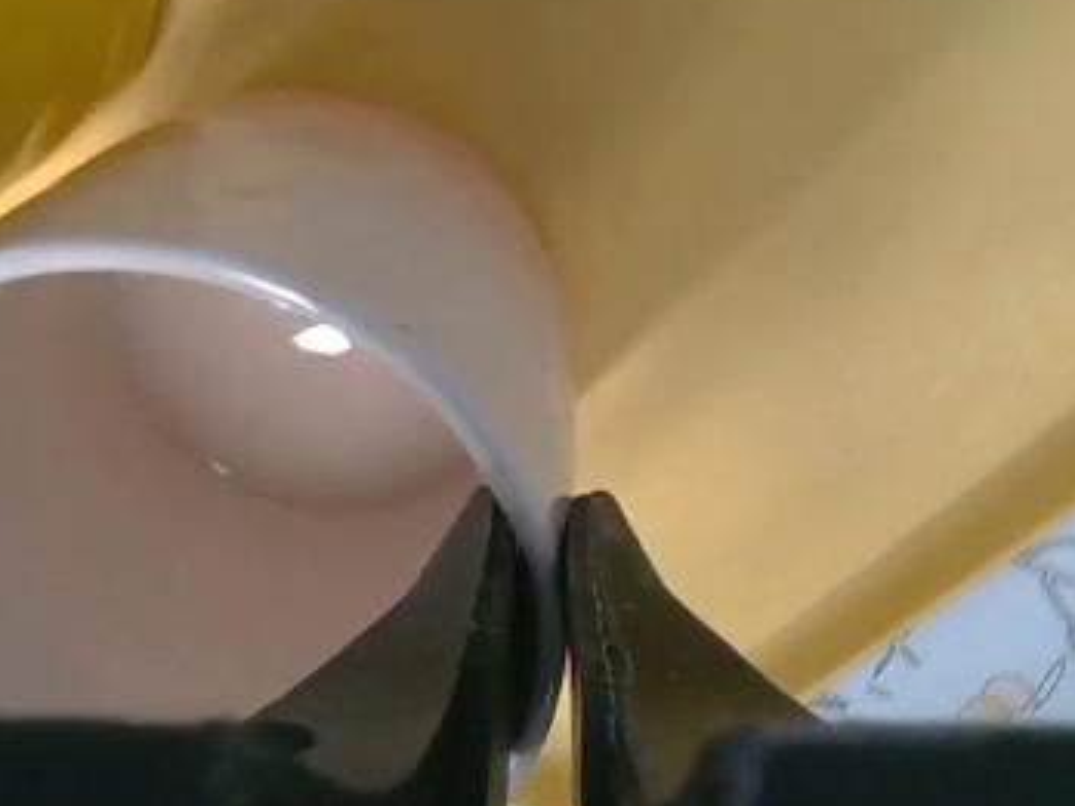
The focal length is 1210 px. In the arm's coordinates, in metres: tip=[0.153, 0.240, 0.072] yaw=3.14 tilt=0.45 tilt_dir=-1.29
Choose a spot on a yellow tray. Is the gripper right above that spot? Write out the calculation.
Yellow tray: pixel (968, 26)
Where the gripper would land: (601, 316)
Offset right in the image: about 0.054 m
Offset up in the image: about 0.049 m
Image right, in the arm's axes = (cos(yaw), sin(yaw)) = (cos(3.14), sin(3.14)) = (-1.000, 0.002)
Image up, in the arm's axes = (-sin(yaw), cos(yaw)) = (-0.002, -1.000)
Move = offset right * image right + offset up * image up = 0.054 * (-1.000, 0.002) + 0.049 * (-0.002, -1.000) = (-0.054, -0.049) m
Goal = tip + move = (0.153, 0.240) + (-0.054, -0.049) = (0.099, 0.191) m
Distance to move = sqrt((-0.054)^2 + (-0.049)^2) = 0.073 m
Lined up (within 0.02 m)? 0.073 >= 0.02, so no
